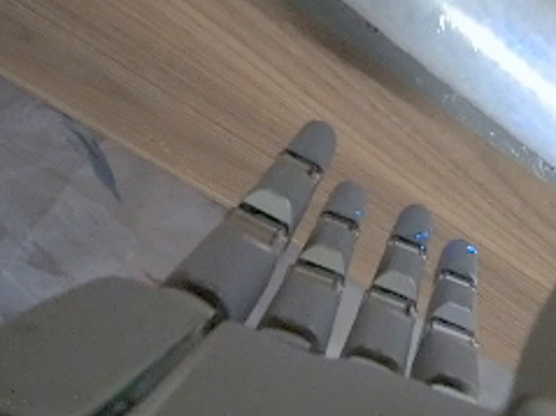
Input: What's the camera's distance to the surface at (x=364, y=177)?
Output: Approximately 32.5 centimeters.
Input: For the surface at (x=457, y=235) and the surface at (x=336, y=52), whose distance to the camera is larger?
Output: The surface at (x=457, y=235).
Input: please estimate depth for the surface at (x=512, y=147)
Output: Approximately 23.8 centimeters.
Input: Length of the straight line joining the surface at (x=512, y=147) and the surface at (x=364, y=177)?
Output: Approximately 10.6 centimeters.
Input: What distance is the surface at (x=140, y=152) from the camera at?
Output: Approximately 44.7 centimeters.
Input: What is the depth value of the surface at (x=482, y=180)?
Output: Approximately 27.0 centimeters.
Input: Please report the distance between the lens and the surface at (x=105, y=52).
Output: Approximately 34.8 centimeters.
